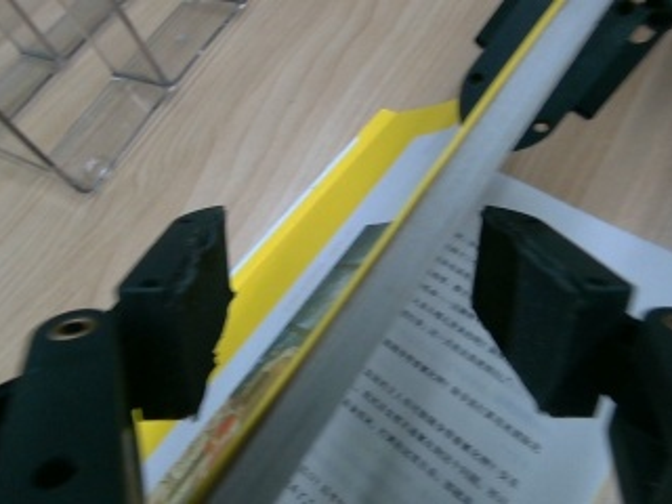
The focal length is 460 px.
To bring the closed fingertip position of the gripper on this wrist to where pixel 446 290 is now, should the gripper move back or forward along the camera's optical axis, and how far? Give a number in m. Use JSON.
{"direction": "forward", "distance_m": 0.072}

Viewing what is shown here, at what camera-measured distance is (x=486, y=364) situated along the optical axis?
16.8 centimetres

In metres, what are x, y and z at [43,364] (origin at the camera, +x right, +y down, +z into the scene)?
(-0.042, 0.016, 0.063)

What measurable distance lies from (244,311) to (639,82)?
0.210 meters

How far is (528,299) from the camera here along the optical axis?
0.274 ft

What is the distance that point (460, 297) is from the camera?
182 mm

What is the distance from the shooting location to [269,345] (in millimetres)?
183

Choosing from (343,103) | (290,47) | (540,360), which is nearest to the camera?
(540,360)

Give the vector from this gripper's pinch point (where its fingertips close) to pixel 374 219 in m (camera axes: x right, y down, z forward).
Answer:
(0.010, -0.017, 0.092)

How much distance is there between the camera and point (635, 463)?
0.222ft

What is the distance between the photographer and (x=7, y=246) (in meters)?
0.235

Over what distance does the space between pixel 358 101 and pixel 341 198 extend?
62 millimetres

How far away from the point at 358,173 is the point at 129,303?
0.519 feet

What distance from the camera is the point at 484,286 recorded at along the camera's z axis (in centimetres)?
9.9

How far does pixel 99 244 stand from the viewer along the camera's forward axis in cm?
22.5

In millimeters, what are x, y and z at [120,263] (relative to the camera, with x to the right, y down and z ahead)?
(-104, 6, 218)

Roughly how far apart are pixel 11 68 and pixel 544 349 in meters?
0.377

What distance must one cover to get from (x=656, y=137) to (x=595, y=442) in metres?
0.134

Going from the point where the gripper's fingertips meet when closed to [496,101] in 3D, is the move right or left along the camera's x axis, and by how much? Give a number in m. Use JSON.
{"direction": "right", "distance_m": 0.033}

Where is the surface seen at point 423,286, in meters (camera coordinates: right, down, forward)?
(0.035, 0.014, 0.186)

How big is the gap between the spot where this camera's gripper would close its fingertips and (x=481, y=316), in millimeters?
30

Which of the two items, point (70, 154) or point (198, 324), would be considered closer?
point (198, 324)

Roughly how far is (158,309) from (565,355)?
0.067 meters

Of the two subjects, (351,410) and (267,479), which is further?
(351,410)

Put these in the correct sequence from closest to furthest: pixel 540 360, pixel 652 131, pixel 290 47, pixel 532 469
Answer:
pixel 540 360, pixel 532 469, pixel 652 131, pixel 290 47

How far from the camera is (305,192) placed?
0.219 meters

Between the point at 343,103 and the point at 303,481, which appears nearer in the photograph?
the point at 303,481
